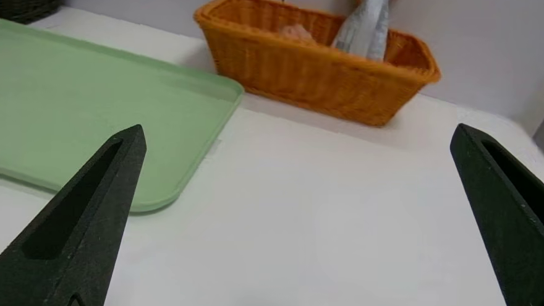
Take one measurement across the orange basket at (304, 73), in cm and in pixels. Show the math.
True size ≈ 25.4 cm
Edges: (202, 29), (420, 88)
Apparent size = √((420 - 202)² + (88 - 29)²) = 226 px
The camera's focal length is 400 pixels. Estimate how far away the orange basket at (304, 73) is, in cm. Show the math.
Depth = focal length × true size / apparent size = 400 × 25.4 / 226 = 45.0 cm
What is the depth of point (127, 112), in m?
0.412
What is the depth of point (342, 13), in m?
0.597
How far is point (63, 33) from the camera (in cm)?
56.9
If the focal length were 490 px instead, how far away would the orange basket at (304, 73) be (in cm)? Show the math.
Depth = focal length × true size / apparent size = 490 × 25.4 / 226 = 55.1 cm
